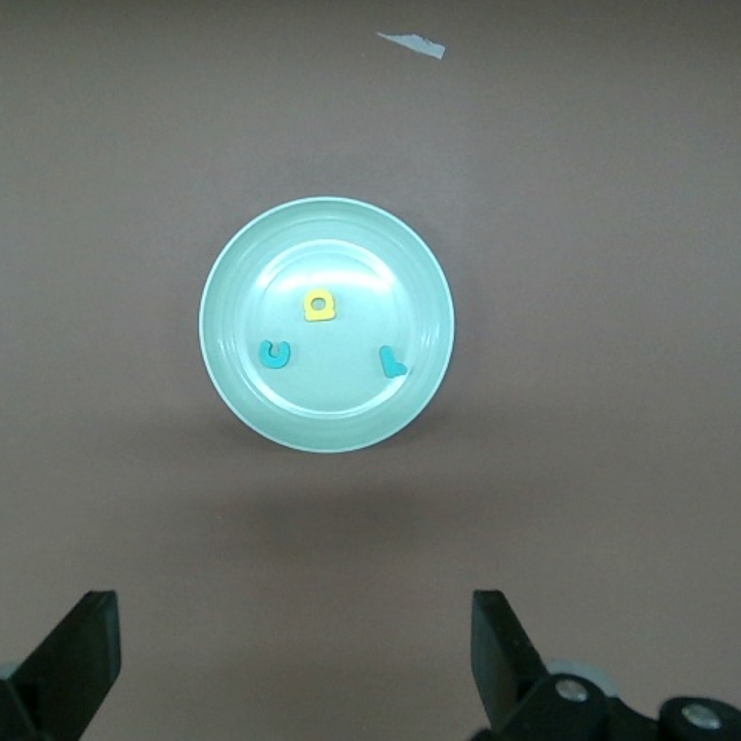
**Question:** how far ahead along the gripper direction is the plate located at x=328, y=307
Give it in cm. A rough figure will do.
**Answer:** 32 centimeters

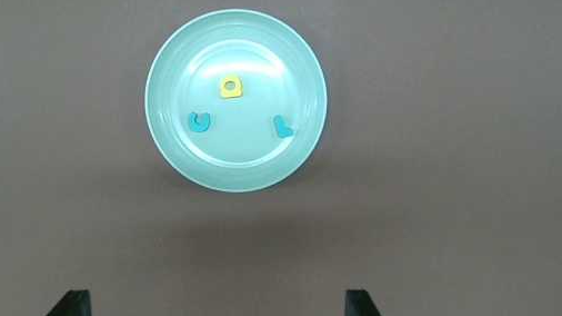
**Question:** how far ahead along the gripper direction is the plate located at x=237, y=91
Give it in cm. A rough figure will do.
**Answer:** 33 centimeters

